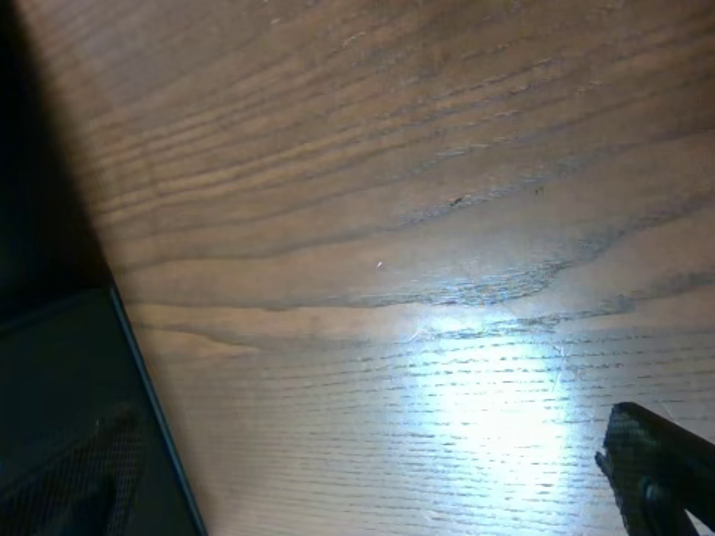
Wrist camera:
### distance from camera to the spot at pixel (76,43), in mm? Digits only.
227

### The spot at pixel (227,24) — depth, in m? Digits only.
0.191

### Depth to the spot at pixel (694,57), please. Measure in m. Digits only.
0.131

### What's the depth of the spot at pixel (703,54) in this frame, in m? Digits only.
0.130

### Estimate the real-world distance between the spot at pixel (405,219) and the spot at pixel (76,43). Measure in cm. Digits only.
17.8

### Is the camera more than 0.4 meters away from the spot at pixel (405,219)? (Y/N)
N.

